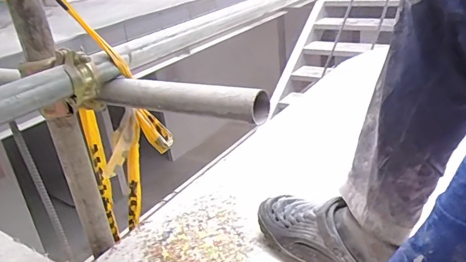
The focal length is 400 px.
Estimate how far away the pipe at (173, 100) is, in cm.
59.4
